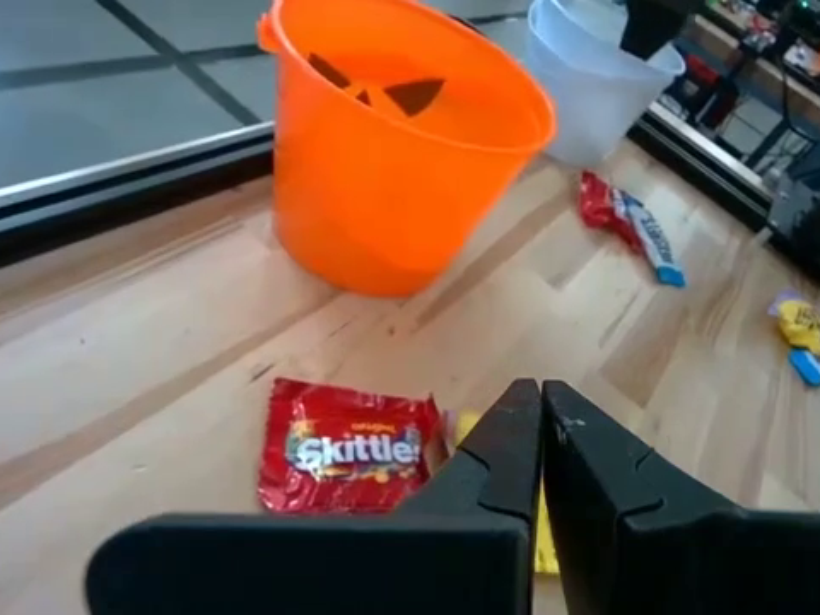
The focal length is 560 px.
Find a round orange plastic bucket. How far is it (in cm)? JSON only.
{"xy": [392, 140], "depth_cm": 22.9}
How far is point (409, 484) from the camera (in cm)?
23.6
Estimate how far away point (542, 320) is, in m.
0.366
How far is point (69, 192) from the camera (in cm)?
25.6
